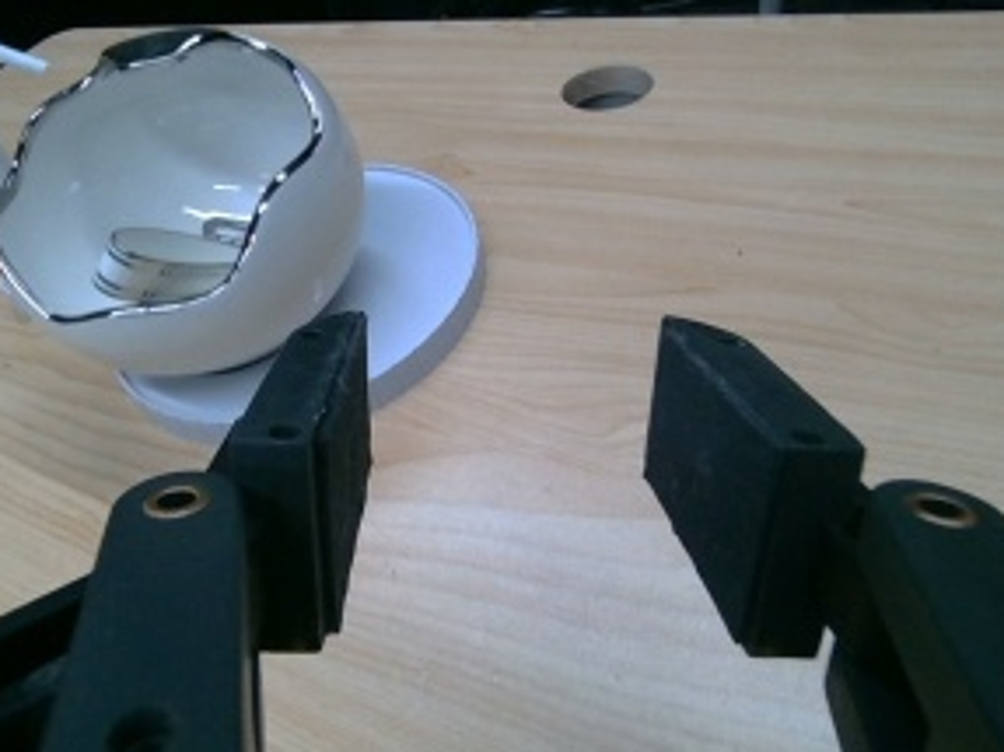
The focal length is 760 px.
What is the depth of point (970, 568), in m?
0.060
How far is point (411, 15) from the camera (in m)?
1.580
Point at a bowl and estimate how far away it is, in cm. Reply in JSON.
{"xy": [222, 113], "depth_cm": 30.9}
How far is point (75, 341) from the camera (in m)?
0.256
